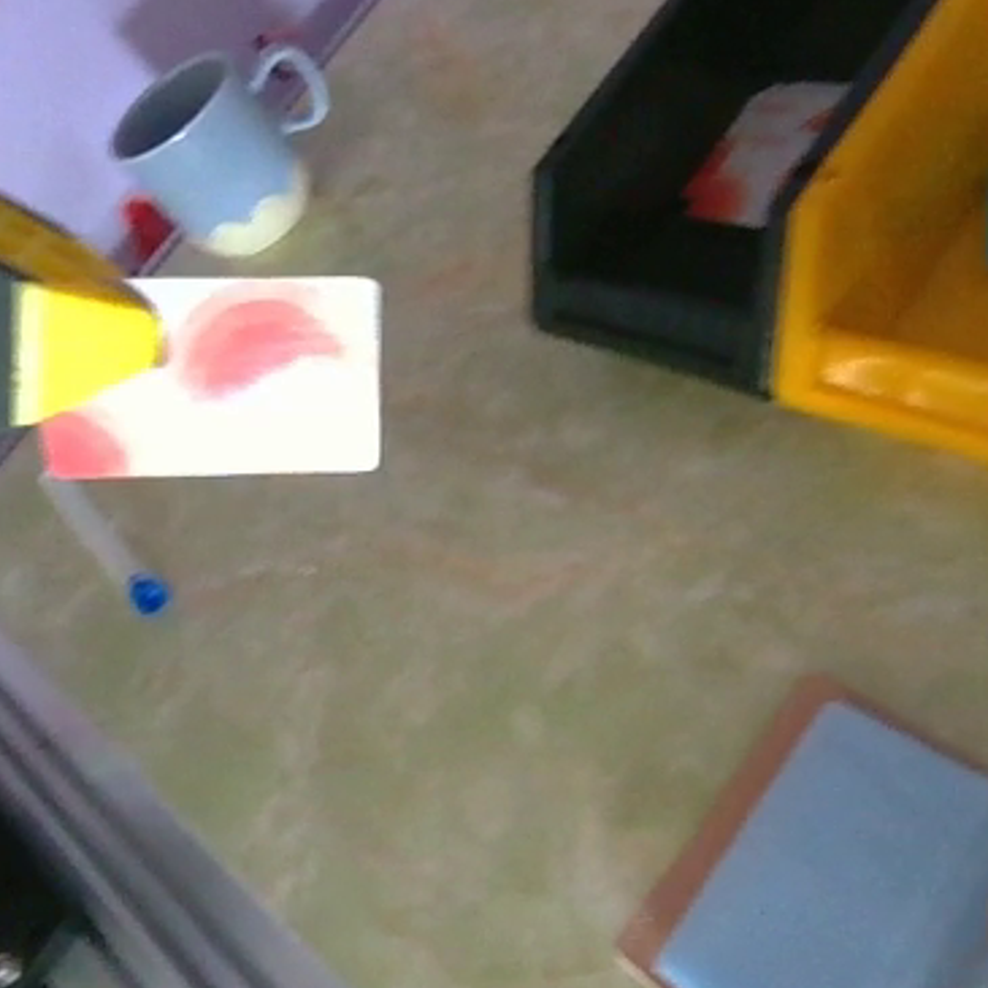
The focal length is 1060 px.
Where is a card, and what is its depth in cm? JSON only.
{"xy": [261, 388], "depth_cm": 26.9}
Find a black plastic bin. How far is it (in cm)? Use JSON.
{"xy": [664, 112], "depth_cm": 45.0}
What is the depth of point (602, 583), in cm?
39.5
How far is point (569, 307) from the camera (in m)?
0.432
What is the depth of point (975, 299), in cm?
37.3
